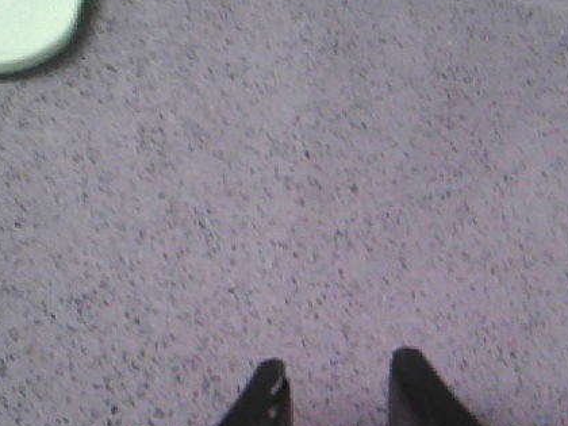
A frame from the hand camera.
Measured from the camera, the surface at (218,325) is 25 centimeters away.
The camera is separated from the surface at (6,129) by 29 centimeters.
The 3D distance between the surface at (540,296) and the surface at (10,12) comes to 27 centimeters.
